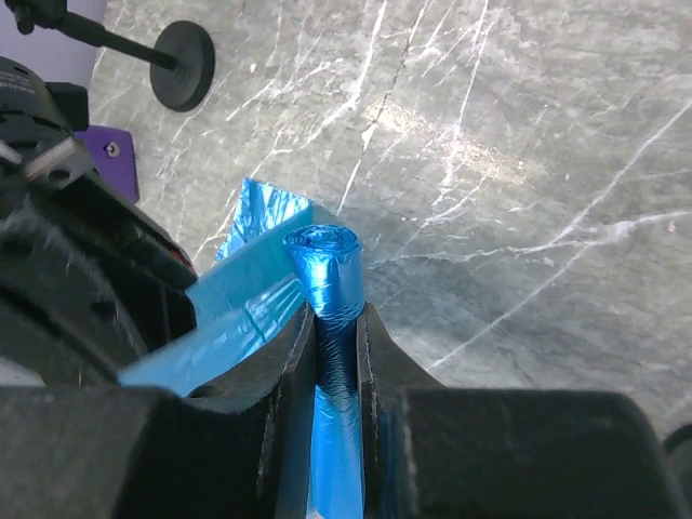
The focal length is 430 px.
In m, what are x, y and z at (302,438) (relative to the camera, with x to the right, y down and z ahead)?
(-0.011, 0.040, 0.094)

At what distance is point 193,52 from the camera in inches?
20.22

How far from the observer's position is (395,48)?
39.7 cm

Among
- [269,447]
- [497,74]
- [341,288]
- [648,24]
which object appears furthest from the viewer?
[497,74]

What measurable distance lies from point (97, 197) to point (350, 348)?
11.3cm

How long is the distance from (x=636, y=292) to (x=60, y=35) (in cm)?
80.2

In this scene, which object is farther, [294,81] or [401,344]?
[294,81]

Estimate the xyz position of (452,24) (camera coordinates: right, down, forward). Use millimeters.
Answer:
(86, -204, 369)

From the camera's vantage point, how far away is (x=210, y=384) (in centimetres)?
7.8

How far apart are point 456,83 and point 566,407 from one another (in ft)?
1.256

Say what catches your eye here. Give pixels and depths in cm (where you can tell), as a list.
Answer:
- unrolled sheet [243, 298]
- tight blue roll [328, 270]: 12.1 cm
- disc [182, 66]: 52.3 cm

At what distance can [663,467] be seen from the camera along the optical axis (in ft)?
0.099

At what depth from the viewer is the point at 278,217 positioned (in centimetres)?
47.9

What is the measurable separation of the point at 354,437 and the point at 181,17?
0.587 metres

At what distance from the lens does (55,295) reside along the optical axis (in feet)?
0.448

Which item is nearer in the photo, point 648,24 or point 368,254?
point 648,24

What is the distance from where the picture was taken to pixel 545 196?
34.0cm

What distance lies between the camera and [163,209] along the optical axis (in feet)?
1.911
